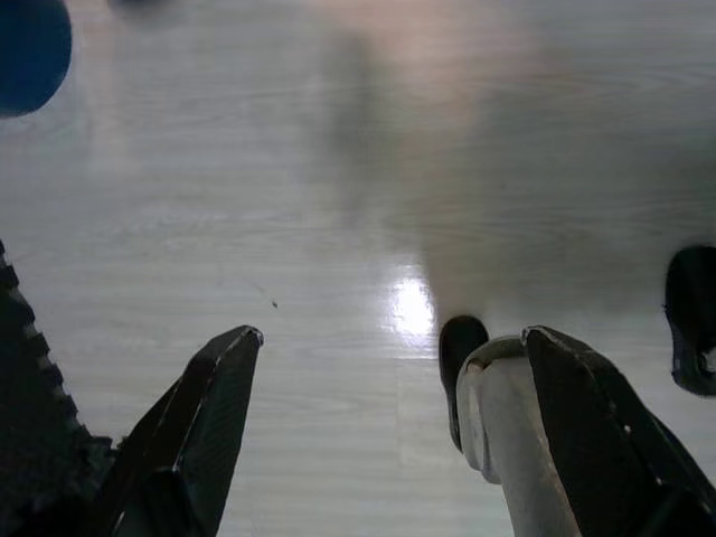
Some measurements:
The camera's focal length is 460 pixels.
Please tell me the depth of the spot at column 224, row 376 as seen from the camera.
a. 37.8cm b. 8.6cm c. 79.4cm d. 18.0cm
b.
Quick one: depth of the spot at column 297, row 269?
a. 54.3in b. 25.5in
b.
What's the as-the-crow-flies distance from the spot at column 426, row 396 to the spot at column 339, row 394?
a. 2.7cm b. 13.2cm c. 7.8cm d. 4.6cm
b.
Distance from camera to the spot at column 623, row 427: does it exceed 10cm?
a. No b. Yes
a.
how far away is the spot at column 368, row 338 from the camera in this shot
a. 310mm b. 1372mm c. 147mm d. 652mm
d.
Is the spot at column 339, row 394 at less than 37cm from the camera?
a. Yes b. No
b.
